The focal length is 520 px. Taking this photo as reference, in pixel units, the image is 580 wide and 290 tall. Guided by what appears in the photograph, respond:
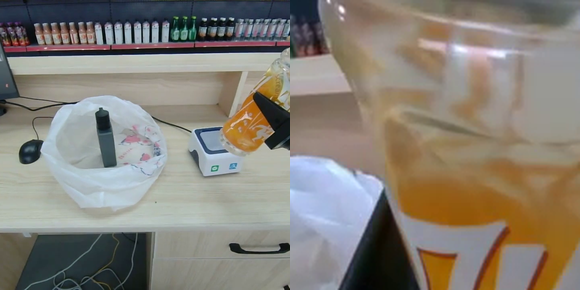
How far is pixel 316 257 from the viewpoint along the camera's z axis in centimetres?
46.7

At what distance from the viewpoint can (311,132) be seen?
0.688 m

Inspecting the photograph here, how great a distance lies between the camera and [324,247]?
46.5 cm

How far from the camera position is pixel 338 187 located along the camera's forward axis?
1.482 ft

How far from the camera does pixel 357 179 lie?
448 millimetres

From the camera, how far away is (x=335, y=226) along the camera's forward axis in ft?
1.494

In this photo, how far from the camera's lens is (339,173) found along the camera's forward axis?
0.452m

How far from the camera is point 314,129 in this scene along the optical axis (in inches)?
26.92

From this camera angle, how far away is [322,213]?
1.493 feet
